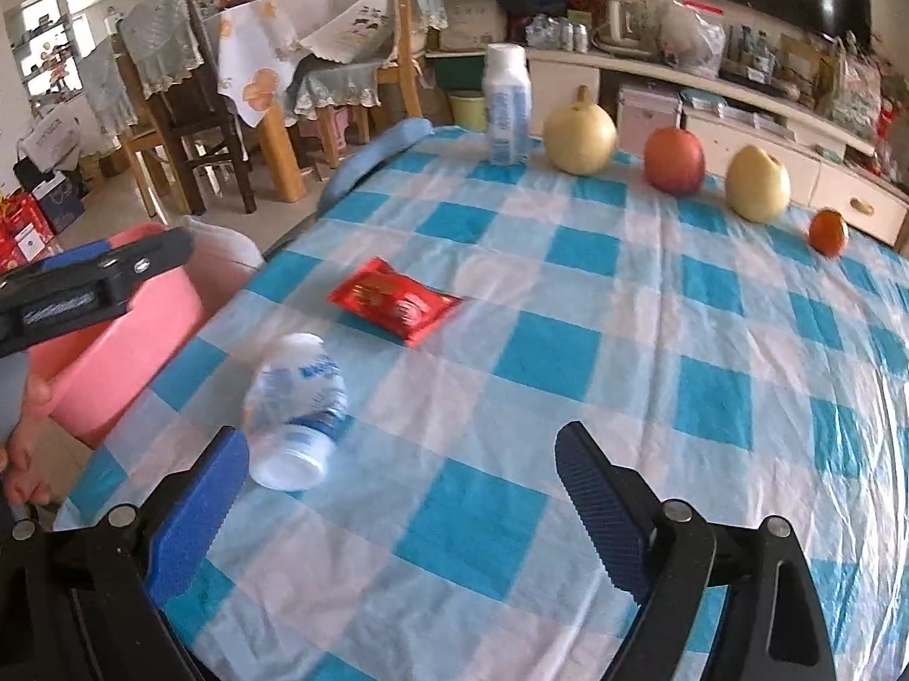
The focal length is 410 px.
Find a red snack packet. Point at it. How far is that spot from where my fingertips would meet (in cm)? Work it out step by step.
Where the fingertips would meet: pixel (409, 430), depth ≈ 12.9 cm
Red snack packet: pixel (378, 294), depth ≈ 25.4 cm
Forward = object depth − fingertip depth = 25.4 − 12.9 = 12.5 cm
Right of the fingertips ≈ -1.9 cm
Down from the fingertips ≈ -5.2 cm
Straight-line distance = √(forward² + right² + down²) = √(12.5² + (-1.9)² + (-5.2)²) = 13.7 cm
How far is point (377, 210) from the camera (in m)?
0.38
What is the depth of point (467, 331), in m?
0.25
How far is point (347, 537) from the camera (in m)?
0.17
